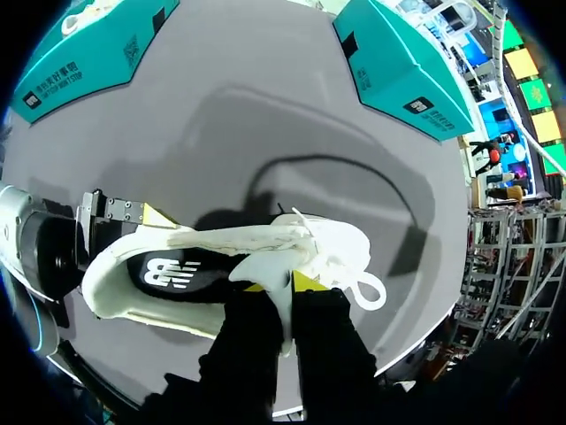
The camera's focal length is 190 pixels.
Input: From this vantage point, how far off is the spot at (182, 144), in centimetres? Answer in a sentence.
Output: From the viewpoint of this photo, the spot at (182, 144) is 19.5cm away.
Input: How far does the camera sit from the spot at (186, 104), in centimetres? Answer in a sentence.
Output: Measured from the camera, the spot at (186, 104) is 19.7cm away.
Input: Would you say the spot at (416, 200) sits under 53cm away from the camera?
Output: yes
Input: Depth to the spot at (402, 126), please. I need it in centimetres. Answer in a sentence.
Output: In this image, the depth of the spot at (402, 126) is roughly 33.7cm.
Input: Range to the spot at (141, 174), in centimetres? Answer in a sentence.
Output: The spot at (141, 174) lies at roughly 17.5cm from the camera.
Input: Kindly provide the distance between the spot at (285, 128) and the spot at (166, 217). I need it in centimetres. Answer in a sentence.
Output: The actual distance between the spot at (285, 128) and the spot at (166, 217) is close to 18.9cm.
